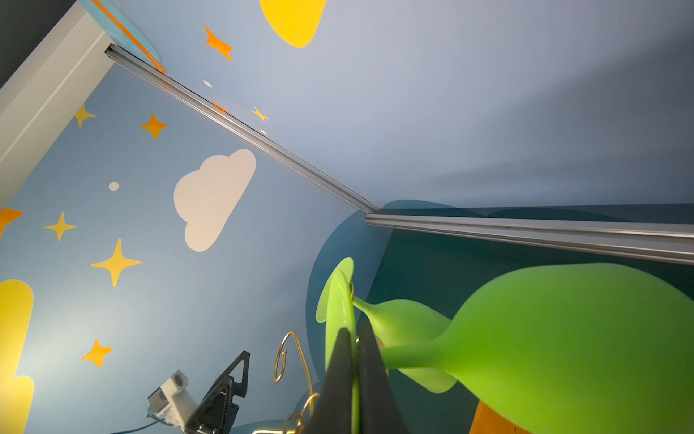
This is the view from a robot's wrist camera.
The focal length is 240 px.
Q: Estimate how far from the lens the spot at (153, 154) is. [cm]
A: roughly 67 cm
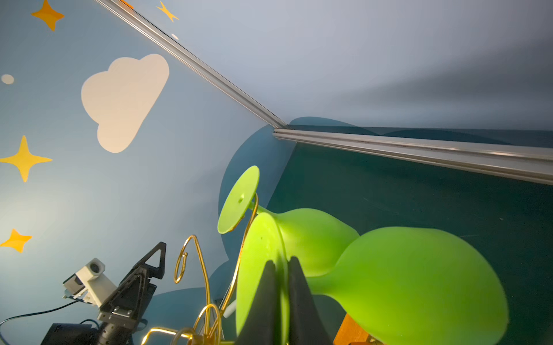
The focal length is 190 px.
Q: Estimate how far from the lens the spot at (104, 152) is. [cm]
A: roughly 58 cm
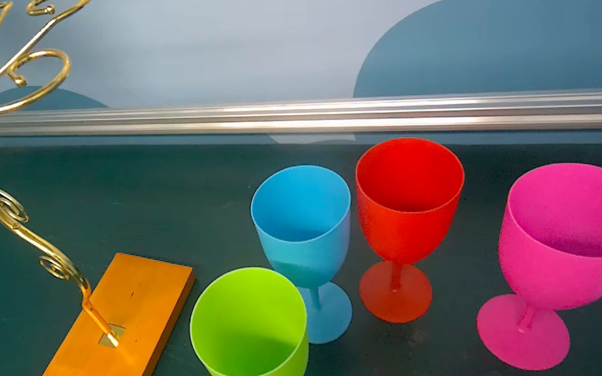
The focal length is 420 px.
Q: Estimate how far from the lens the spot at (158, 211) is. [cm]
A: roughly 60 cm
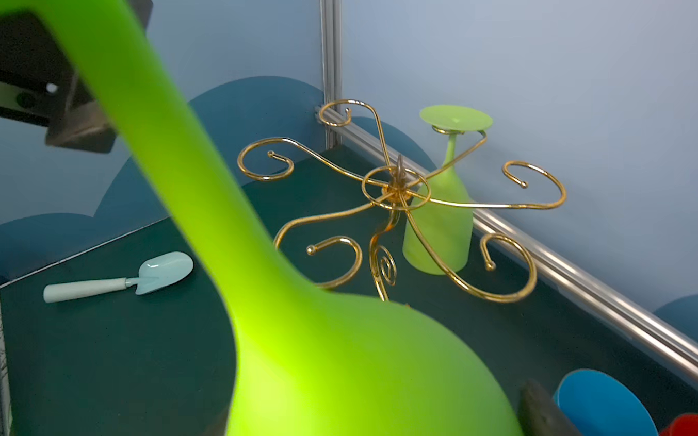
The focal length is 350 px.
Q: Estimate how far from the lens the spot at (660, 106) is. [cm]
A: roughly 38 cm
